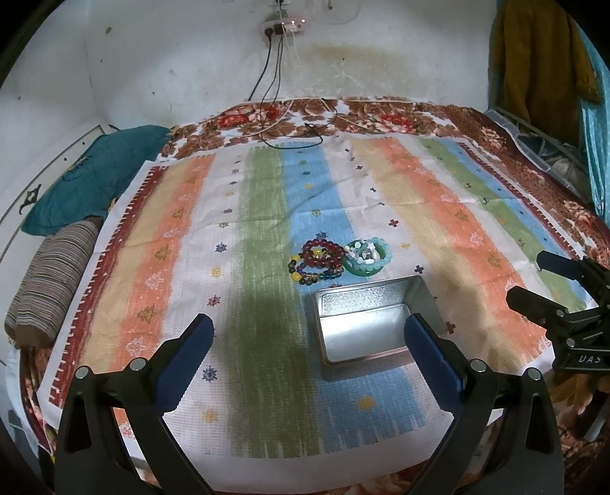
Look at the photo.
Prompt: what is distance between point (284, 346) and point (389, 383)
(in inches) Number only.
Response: 5.5

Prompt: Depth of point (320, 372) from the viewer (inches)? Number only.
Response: 10.0

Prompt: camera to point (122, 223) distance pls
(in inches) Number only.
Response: 19.2

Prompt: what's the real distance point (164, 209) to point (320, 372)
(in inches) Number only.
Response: 20.7

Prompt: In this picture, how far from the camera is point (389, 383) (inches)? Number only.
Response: 9.3

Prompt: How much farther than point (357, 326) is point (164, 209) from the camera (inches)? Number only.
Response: 8.4

